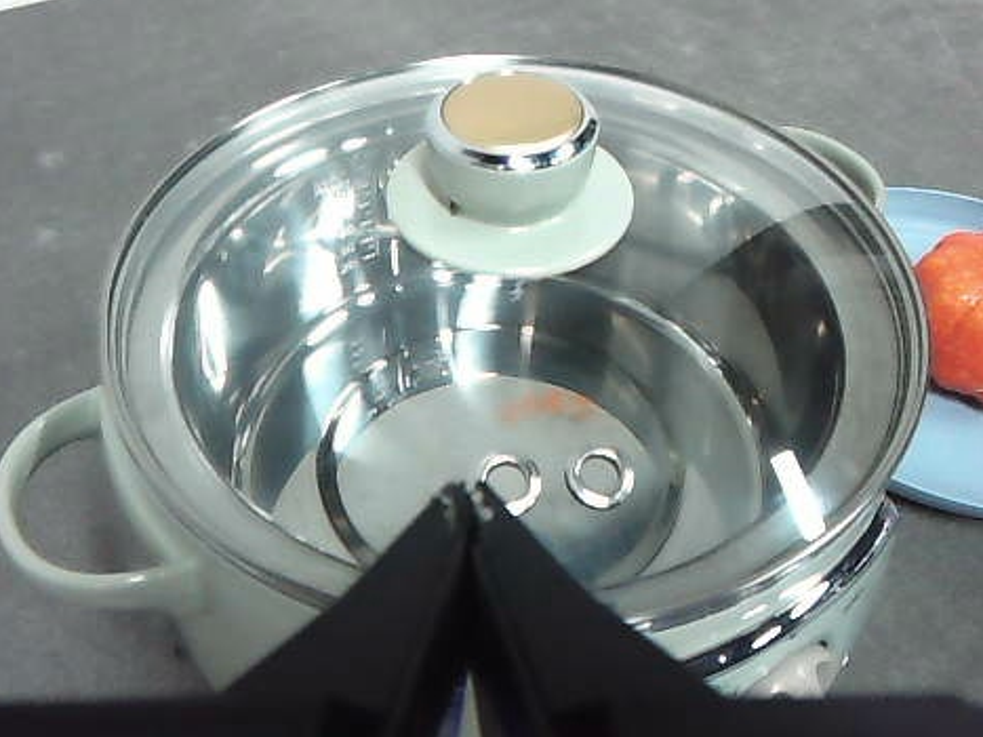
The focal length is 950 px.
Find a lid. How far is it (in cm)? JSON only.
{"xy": [687, 394], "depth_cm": 36.2}
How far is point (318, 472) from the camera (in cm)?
36.8
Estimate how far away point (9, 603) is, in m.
0.369
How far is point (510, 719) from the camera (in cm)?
9.1
